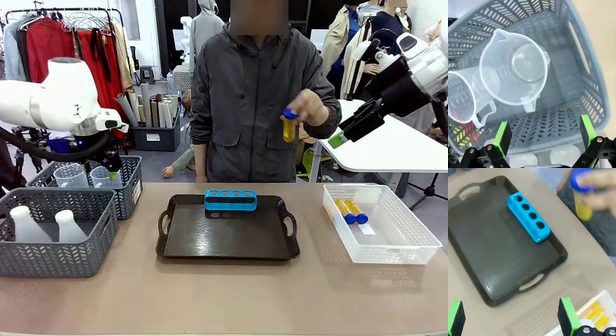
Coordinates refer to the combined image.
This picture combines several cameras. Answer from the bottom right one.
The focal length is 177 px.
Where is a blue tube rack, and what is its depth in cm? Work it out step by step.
Pixel: (529, 217)
Edges: (511, 195), (545, 239)
Apparent span = √((545 - 511)² + (239 - 195)²) = 56 px
Real span ≈ 17.7 cm
Depth = focal length · real span / apparent span = 177 · 17.7 / 56 = 55.9 cm
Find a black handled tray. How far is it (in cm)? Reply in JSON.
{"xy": [484, 255], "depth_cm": 53.6}
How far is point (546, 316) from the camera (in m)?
0.48
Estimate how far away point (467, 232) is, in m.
0.56
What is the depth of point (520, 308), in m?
0.49
